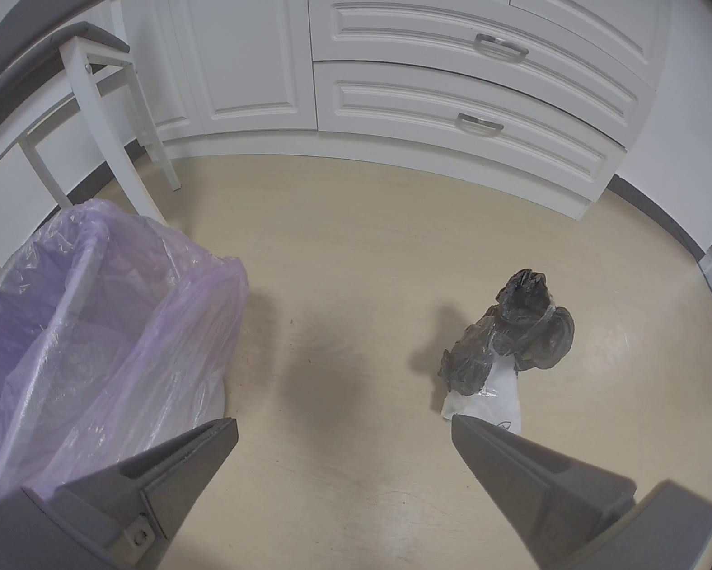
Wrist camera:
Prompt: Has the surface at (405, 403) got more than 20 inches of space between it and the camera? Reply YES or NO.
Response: NO

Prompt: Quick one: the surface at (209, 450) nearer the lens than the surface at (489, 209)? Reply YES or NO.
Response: YES

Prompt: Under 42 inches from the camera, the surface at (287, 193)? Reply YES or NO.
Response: YES

